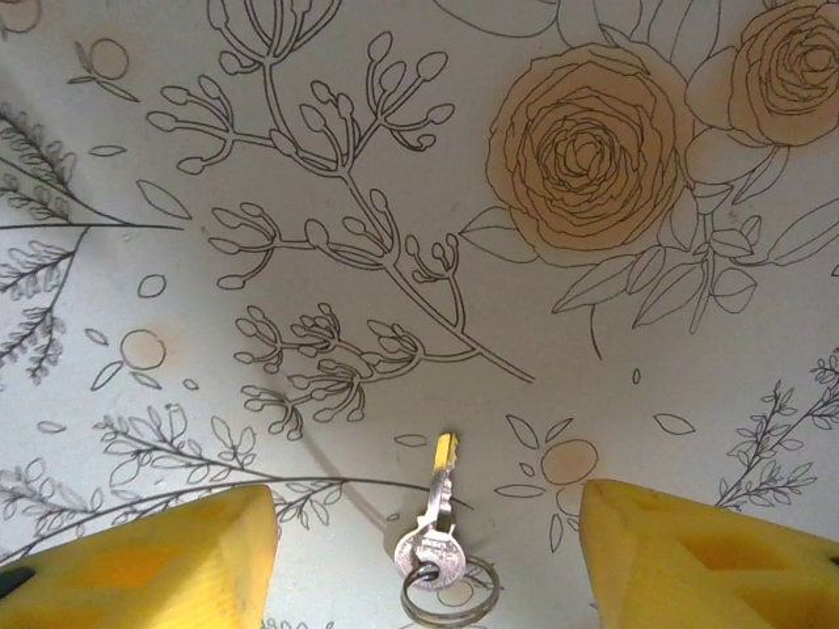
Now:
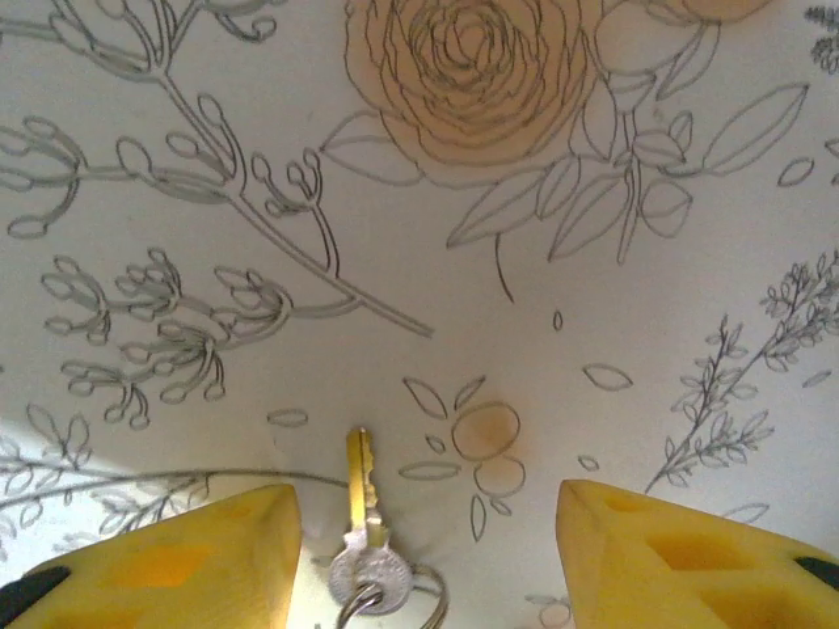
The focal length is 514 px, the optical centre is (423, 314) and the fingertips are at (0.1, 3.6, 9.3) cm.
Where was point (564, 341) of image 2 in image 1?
[640, 393]
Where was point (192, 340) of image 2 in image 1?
[343, 374]
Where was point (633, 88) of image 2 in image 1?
[714, 195]
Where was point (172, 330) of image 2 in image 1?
[329, 366]
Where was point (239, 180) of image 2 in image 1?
[394, 253]
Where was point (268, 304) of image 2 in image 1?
[405, 350]
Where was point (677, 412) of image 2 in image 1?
[731, 457]
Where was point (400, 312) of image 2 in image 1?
[509, 362]
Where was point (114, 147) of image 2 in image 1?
[303, 225]
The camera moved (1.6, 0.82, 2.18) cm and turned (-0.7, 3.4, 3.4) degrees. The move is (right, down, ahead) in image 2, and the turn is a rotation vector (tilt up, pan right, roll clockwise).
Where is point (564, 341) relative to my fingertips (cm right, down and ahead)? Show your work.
In image 1: (640, 393)
Lens distortion: small
With the camera's turn undone = (640, 393) rotated by (0.7, -3.4, -3.4) degrees = (609, 373)
Shift in x = 609 - 564 = 45 px
Pixels from centre = 609 - 423 = 186 px
Depth = (focal length * move right - pixels from centre * move ahead) / shift = (514 * 1.6 - 186 * 2.18) / 45 = (822.4 - 405.48) / 45 = 416.92 / 45 = 9.3 cm
Right of the camera = (x - centre x) * depth / focal length = (564 - 423) * 9.3 / 514 = 2.6 cm
Down from the camera = (y - centre y) * depth / focal length = (341 - 314) * 9.3 / 514 = 0.5 cm
Offset = (right, down, depth) - fingertips = (2.6, 0.5, 9.3) - (0.1, 3.6, 9.3) = (2.5, -3.1, 0.0) cm
Is that point where the fingertips would close? no
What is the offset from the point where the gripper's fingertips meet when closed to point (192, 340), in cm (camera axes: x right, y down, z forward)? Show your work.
In image 1: (343, 374)
Lens distortion: small
With the camera's turn undone = (343, 374) rotated by (0.7, -3.4, -3.4) degrees = (315, 374)
Shift in x = 315 - 192 = 123 px
Pixels from centre = 315 - 423 = -108 px
Depth = (focal length * move right - pixels from centre * move ahead) / shift = (514 * 1.6 - (-108) * 2.18) / 123 = (822.4 - (-235.44)) / 123 = 1057.84 / 123 = 8.6 cm
Right of the camera = (x - centre x) * depth / focal length = (192 - 423) * 8.6 / 514 = -3.9 cm
Down from the camera = (y - centre y) * depth / focal length = (340 - 314) * 8.6 / 514 = 0.4 cm
Offset = (right, down, depth) - fingertips = (-3.9, 0.4, 8.6) - (0.1, 3.6, 9.3) = (-4.0, -3.2, -0.7) cm
Is that point where the fingertips would close? no
